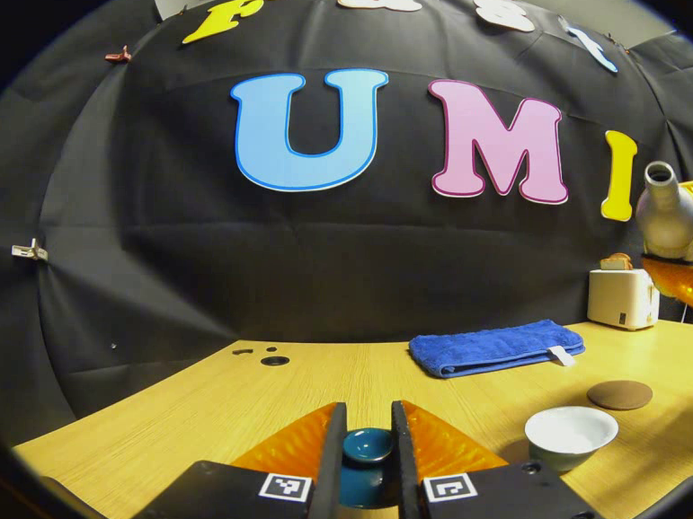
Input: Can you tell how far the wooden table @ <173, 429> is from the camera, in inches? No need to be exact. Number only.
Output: 9
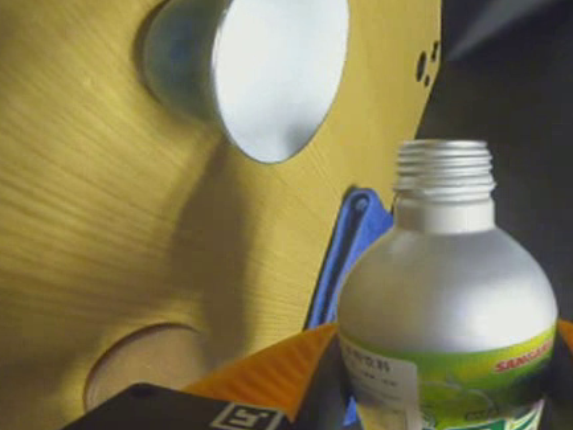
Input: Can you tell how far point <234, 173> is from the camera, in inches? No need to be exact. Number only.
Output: 8
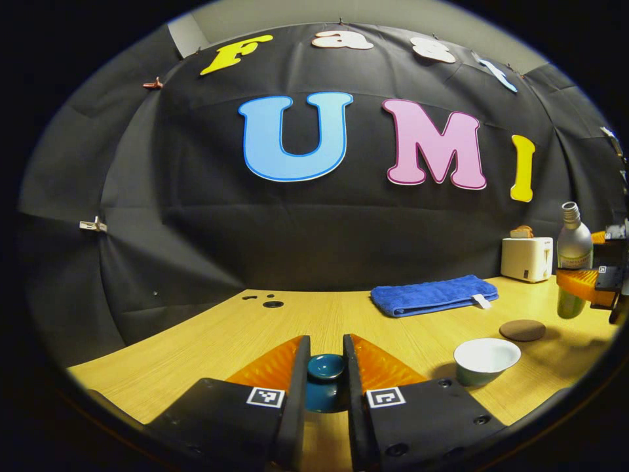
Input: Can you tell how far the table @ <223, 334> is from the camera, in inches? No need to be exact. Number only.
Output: 13
